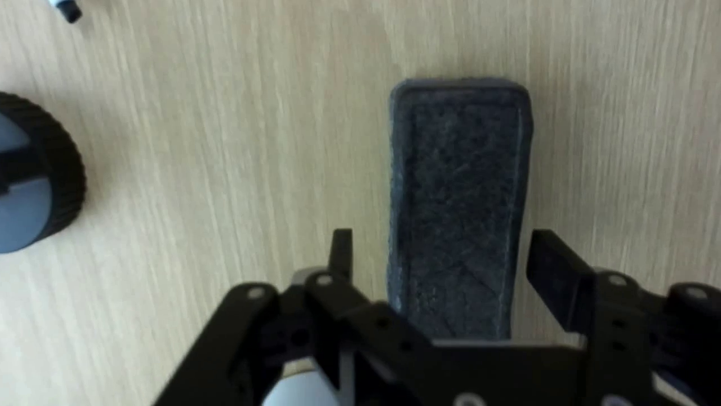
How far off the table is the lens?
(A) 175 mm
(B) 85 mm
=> A
